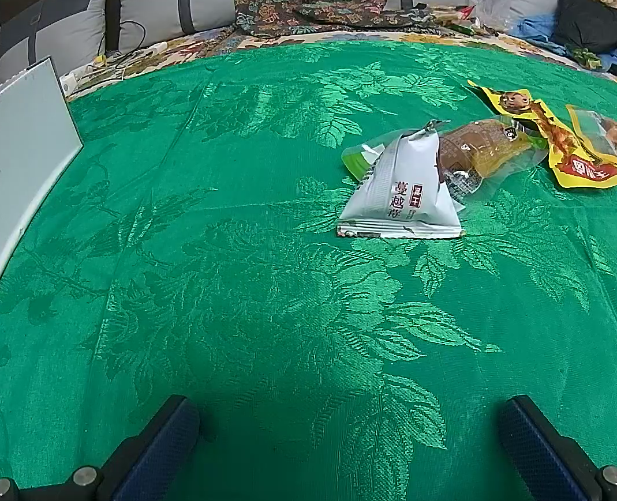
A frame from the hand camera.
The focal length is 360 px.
distance from camera to the green cloth located at column 255, row 304? In millimetres, please. Just the number.
138

The yellow-red pouch located at column 567, row 154 and the silver-white packet located at column 400, row 188: which is further from the camera?
yellow-red pouch

Please compare pixel column 493, row 223 and pixel column 104, row 416 and say which is nearer to the camera.
pixel column 104, row 416

Which is nearer to the camera, would you say: pixel column 363, row 388 or pixel column 429, row 240?
pixel column 363, row 388

Please report the distance between the lens and pixel column 490, row 210. In millimetres, please. Just the number.
165

quick q: pixel column 326, row 380 under 57 millimetres from the cam? Yes or no?
no

